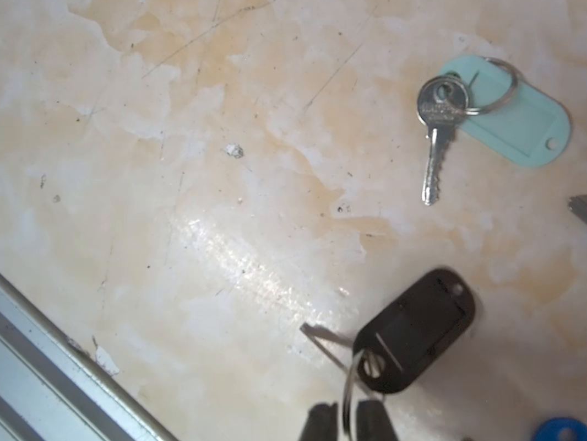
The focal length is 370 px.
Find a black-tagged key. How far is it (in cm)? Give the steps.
Location: (407, 335)
Endpoints: (362, 379), (464, 282)
Apparent span = √((464 - 362)² + (379 - 282)²) = 141 px
Real span ≈ 4.9 cm
Distance = focal length · real span / apparent span = 370 · 4.9 / 141 = 12.9 cm
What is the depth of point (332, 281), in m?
0.143
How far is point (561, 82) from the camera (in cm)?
12.8
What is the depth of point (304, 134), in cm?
14.4
